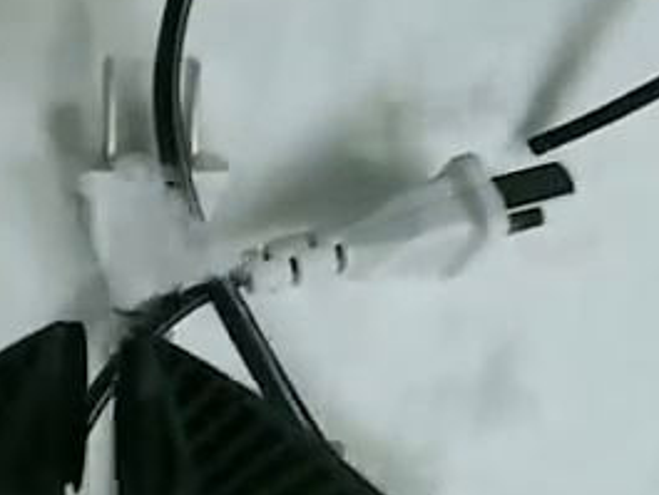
Now determine: pixel (443, 369) or the white plug located at (130, 225), which is farther from the camera? Reply in plain English.
Answer:
Pixel (443, 369), it's more distant.
Please report the distance between the lens and pixel (409, 118). Reply in plain English.
Answer:
19.1 cm from the camera.
Could you check if pixel (583, 28) is closer to the camera than 10 cm? Return a boolean.
Answer:
false
Can you tell how far pixel (289, 197) is from the camera? Reply in plain English.
Answer:
Its depth is about 18.5 cm.
between pixel (471, 237) and pixel (600, 332) which is further from camera
Reply in plain English.
Answer:
Pixel (600, 332) is the more distant one.
What's the distance from my viewpoint to pixel (555, 259)? Reply in plain English.
Answer:
Approximately 20.5 cm.
